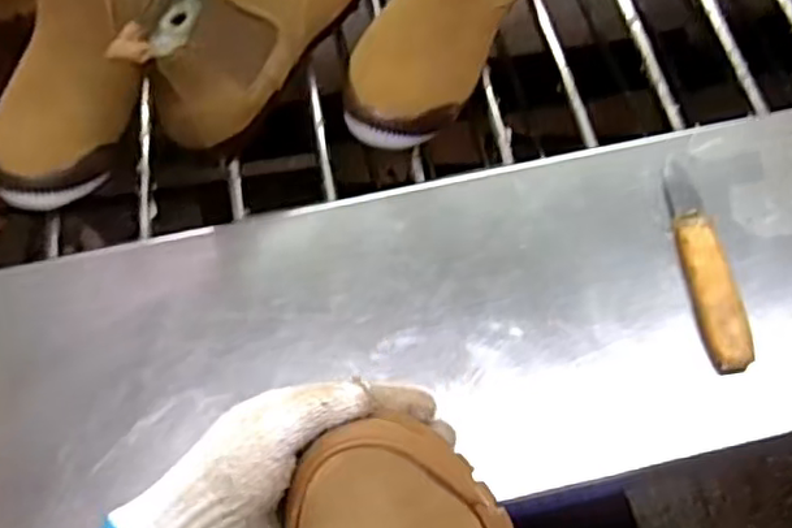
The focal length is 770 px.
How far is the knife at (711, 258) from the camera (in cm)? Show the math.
Opposite edges: (673, 161), (739, 374)
Physical size parallel to the image plane: about 15.2 cm
Size in pixels = sqrt((739 - 673)^2 + (374 - 161)^2) = 223 px
Depth = focal length * physical size / size in pixels = 770 * 15.2 / 223 = 52.5 cm
